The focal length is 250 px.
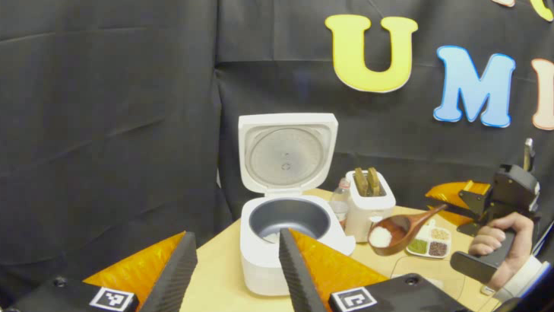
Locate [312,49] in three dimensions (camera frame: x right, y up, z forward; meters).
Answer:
(0.170, 0.514, 0.949)

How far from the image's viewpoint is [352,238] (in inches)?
20.74

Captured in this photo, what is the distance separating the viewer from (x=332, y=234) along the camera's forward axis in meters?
0.571

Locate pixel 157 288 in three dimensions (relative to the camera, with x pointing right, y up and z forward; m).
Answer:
(-0.045, -0.065, 0.077)

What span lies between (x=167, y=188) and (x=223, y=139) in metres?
0.437

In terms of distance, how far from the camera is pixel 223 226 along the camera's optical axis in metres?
1.379

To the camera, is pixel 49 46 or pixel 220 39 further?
pixel 220 39

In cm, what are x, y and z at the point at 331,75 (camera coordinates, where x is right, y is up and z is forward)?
(24.2, 37.5, 96.0)

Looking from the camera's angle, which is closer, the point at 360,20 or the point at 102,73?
the point at 102,73

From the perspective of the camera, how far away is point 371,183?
0.760 m

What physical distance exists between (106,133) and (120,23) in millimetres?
474

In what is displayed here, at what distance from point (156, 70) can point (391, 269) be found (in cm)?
117.2

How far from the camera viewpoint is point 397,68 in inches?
32.25

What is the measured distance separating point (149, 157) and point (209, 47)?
675mm

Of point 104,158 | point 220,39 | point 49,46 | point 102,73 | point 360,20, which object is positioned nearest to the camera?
point 49,46

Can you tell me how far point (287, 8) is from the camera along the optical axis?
3.036 ft

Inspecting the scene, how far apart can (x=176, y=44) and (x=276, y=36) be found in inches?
18.15

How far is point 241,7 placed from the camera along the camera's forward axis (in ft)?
3.330

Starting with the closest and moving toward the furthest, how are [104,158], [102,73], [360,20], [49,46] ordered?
[49,46] → [102,73] → [104,158] → [360,20]

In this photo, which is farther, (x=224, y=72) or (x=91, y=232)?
(x=224, y=72)

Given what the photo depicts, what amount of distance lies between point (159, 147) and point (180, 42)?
53.7 cm

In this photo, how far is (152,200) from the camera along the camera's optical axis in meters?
0.929

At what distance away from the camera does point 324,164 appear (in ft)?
2.326
